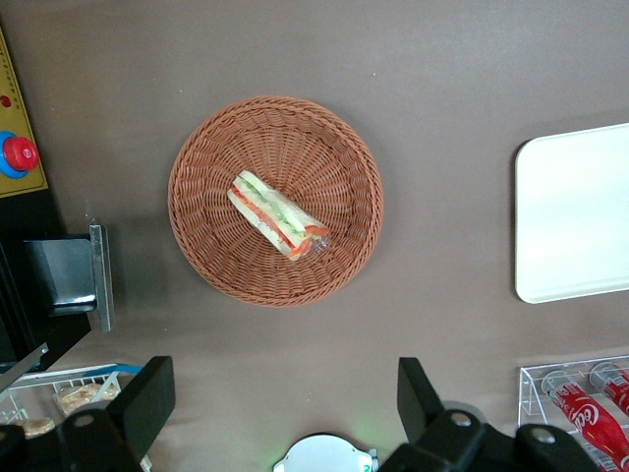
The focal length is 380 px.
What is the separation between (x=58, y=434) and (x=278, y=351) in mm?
571

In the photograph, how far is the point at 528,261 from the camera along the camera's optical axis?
602 millimetres

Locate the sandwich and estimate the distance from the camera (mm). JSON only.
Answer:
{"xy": [279, 215], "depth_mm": 477}

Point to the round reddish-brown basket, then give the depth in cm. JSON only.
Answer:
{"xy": [206, 167], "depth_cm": 53.8}

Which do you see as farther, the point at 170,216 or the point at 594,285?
the point at 594,285

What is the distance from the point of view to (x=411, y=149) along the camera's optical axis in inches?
21.66

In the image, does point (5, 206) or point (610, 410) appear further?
point (610, 410)

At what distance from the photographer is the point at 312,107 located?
477 mm

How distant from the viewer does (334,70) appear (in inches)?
20.33

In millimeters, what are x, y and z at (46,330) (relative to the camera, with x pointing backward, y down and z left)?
(-508, 120, 363)

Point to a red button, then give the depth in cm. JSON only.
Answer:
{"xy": [18, 158], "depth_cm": 46.8}

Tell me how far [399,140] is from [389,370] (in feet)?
1.282

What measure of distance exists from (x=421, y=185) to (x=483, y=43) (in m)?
0.203

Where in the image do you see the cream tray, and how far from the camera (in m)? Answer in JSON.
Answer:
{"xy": [575, 211], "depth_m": 0.580}

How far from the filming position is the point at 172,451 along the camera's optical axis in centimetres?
72.1

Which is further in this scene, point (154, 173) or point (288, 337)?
point (288, 337)

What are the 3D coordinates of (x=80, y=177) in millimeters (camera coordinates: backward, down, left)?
(-557, -94, 349)

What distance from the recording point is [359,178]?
0.527 meters

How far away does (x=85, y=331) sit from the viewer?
59.7cm

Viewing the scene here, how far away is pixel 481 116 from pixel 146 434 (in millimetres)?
557

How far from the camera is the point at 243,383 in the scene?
674 millimetres
